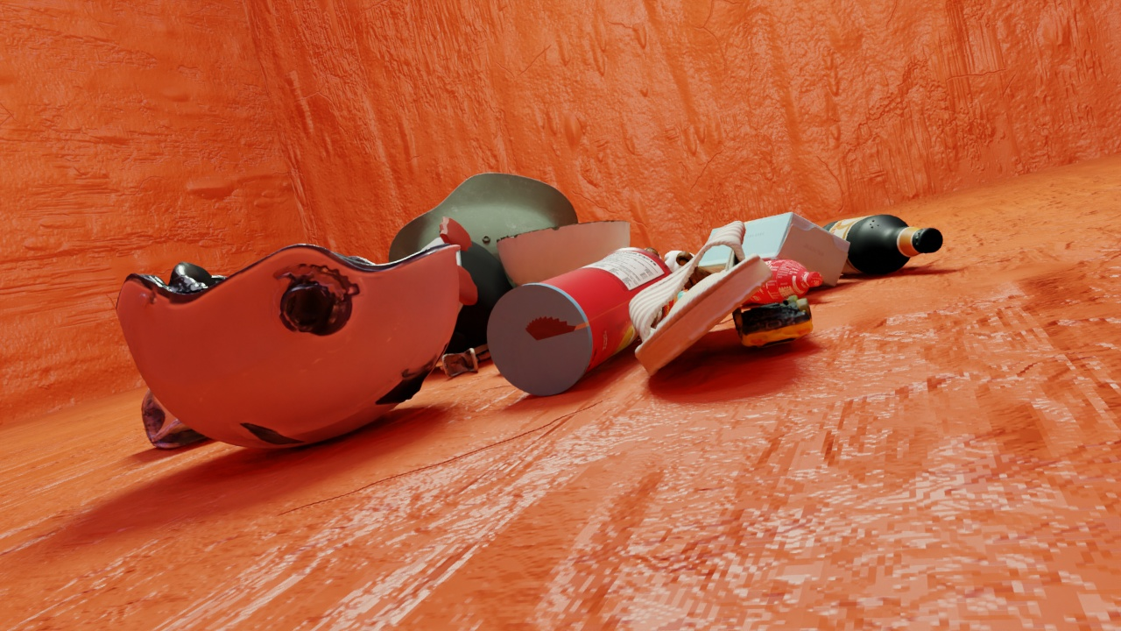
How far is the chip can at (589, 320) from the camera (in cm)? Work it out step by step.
Edge pixels: (500, 373), (660, 257)
True size across the view ≈ 16.3 cm
Apparent size = √((660 − 500)² + (373 − 257)²) = 198 px
Focal length ≈ 800 px
Distance = focal length × true size ÷ apparent size = 800 × 16.3 ÷ 198 = 65.9 cm
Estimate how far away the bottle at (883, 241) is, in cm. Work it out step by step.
Edge pixels: (824, 227), (942, 243)
True size across the view ≈ 11.9 cm
Apparent size = √((942 − 824)² + (243 − 227)²) = 119 px
Distance = focal length × true size ÷ apparent size = 800 × 11.9 ÷ 119 = 80.0 cm
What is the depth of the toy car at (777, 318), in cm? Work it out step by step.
Edge pixels: (736, 330), (811, 313)
True size across the view ≈ 5.3 cm
Apparent size = √((811 − 736)² + (330 − 313)²) = 77 px
Distance = focal length × true size ÷ apparent size = 800 × 5.3 ÷ 77 = 55.1 cm
